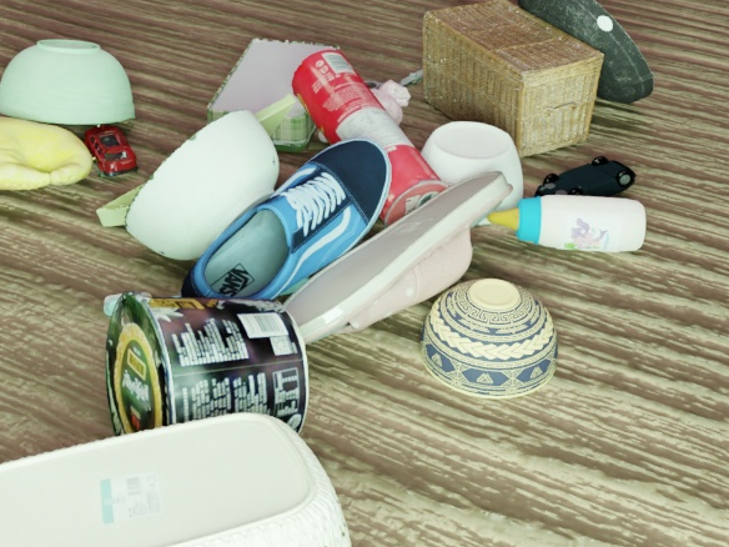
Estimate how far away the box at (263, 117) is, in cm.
111.2
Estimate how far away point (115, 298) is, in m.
0.980
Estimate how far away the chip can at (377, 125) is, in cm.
114.4
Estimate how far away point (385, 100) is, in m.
1.242
